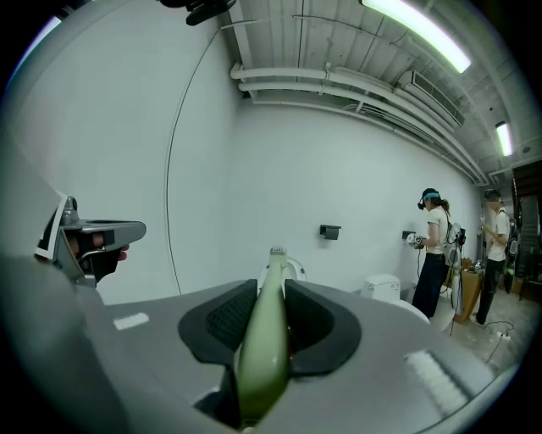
How far from the camera would you say the spot at pixel (x=264, y=246) is, in centimeters?
around 118.5 centimetres
Estimate depth: the spot at pixel (x=341, y=189). Give it in centimeters.
around 115.8 centimetres
In this picture, how far from the camera is the spot at pixel (x=351, y=253), in centimeters?
around 111.4 centimetres
Estimate depth: the spot at pixel (x=363, y=186). Give it in centimeters.
around 113.9 centimetres
How long would a straight line from the spot at pixel (x=363, y=186) to the spot at pixel (x=340, y=230) be, in centimeters?
around 53.5 centimetres
How far is the spot at pixel (x=252, y=237) from where the picture was taken, in centimeters?
around 119.9 centimetres
Which is the closer of the two, the spot at pixel (x=185, y=204) or the spot at pixel (x=340, y=230)?
the spot at pixel (x=185, y=204)
Work out how far the spot at pixel (x=185, y=204) is from the spot at pixel (x=341, y=189). Give it in centimeters.
around 134.1 centimetres
